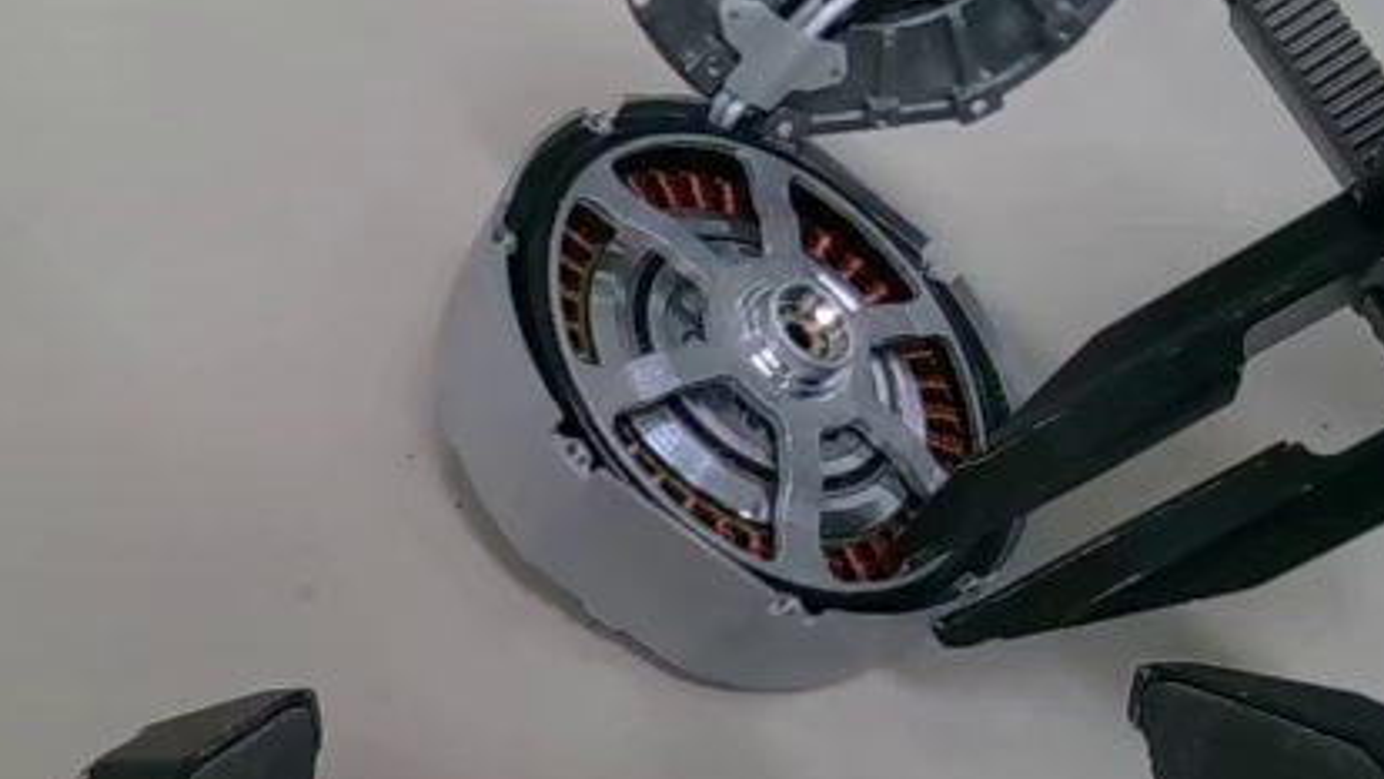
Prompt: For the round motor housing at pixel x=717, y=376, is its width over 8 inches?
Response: no

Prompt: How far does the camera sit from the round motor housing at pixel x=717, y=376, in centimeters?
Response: From the lens, the round motor housing at pixel x=717, y=376 is about 18.0 centimeters away.

